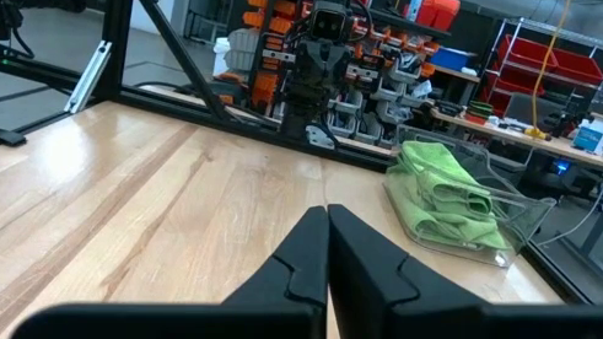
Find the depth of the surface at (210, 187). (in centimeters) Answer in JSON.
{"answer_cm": 52.6}
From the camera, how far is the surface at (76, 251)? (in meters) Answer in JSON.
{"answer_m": 0.343}
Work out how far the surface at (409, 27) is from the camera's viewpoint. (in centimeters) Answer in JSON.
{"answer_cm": 223.4}
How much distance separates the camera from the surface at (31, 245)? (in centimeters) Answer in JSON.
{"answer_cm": 33.3}
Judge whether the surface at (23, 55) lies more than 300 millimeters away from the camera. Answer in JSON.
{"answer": true}
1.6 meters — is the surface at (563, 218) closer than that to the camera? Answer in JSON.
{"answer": false}
